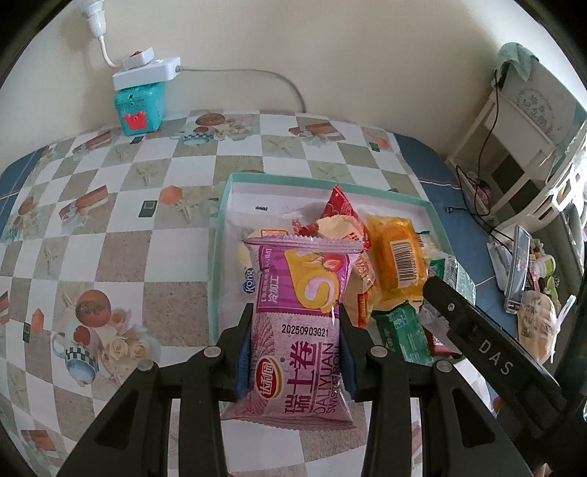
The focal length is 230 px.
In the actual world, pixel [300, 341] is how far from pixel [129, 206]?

258 millimeters.

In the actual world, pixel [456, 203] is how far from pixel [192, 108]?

564 millimeters.

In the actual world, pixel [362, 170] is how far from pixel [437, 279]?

250 millimeters.

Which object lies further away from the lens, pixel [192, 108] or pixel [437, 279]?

Pixel [192, 108].

